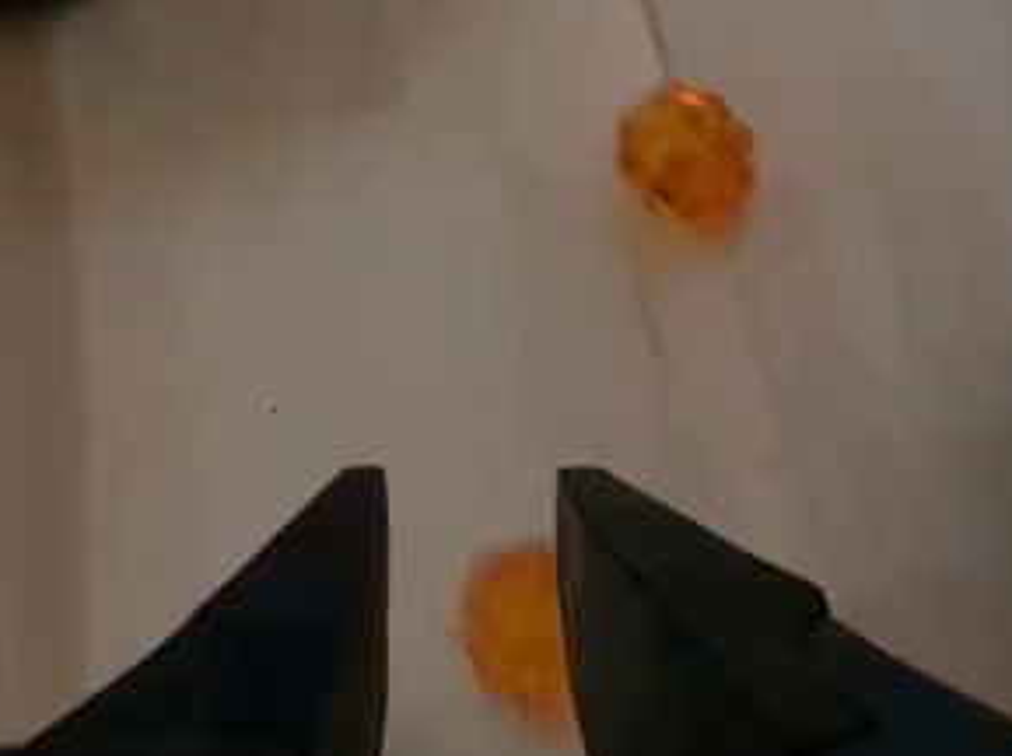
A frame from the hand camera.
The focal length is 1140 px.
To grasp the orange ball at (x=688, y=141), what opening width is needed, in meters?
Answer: about 0.019 m
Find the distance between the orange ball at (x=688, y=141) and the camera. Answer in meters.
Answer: about 0.180 m
